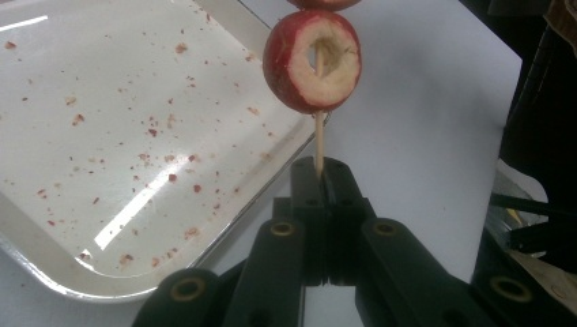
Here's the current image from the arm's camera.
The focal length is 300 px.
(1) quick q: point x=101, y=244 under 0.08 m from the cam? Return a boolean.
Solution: false
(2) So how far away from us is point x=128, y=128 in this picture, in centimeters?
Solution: about 12.7 cm
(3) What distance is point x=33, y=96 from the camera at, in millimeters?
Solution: about 118 mm
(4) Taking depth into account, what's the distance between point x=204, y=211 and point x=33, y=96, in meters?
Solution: about 0.082 m
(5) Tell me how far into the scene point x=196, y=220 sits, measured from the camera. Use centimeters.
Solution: about 12.2 cm
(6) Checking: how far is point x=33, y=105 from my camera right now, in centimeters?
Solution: about 11.6 cm
